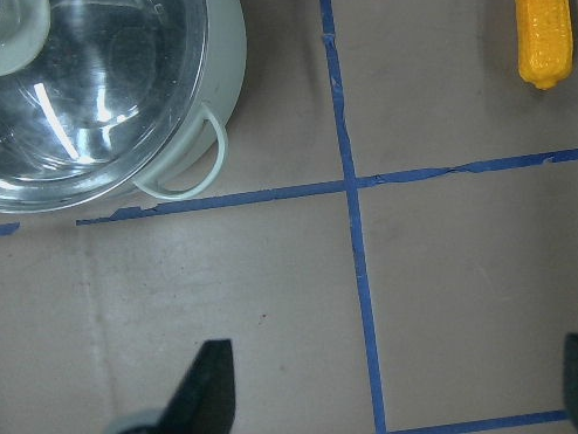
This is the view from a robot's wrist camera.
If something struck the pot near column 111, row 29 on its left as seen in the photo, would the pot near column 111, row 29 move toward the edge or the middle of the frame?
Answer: the middle
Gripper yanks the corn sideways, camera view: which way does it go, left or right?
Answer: left
